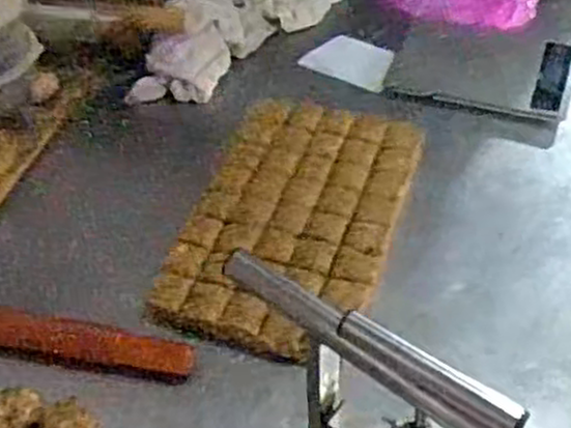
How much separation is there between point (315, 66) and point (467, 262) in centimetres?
40.9

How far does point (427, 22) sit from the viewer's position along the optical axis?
3.840 ft

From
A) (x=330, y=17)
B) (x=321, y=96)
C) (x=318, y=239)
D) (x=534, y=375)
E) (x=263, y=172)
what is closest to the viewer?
(x=534, y=375)

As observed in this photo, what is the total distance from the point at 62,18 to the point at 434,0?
537 mm

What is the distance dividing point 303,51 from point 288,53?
0.021 m

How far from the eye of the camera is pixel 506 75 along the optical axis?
3.418ft

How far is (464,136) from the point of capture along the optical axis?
982 mm

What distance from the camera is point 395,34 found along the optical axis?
115.7cm

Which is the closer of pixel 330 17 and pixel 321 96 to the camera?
pixel 321 96

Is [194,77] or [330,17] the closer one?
[194,77]

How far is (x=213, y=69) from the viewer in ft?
3.599

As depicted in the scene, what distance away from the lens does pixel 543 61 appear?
1.057 metres

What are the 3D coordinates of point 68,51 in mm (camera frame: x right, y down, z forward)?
(-294, -220, 1097)

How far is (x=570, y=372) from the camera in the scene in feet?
2.498

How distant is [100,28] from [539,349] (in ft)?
2.325

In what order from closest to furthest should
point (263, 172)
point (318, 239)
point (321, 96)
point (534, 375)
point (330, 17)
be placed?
1. point (534, 375)
2. point (318, 239)
3. point (263, 172)
4. point (321, 96)
5. point (330, 17)

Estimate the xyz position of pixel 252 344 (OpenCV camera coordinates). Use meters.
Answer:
(-0.032, 0.128, 0.779)

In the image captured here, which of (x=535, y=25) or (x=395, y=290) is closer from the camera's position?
(x=395, y=290)

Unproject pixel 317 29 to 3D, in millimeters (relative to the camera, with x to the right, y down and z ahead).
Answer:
(47, -268, 1176)

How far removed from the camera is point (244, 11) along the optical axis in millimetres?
1175

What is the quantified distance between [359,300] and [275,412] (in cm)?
13.8

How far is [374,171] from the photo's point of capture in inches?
36.24

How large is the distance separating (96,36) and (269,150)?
316 millimetres
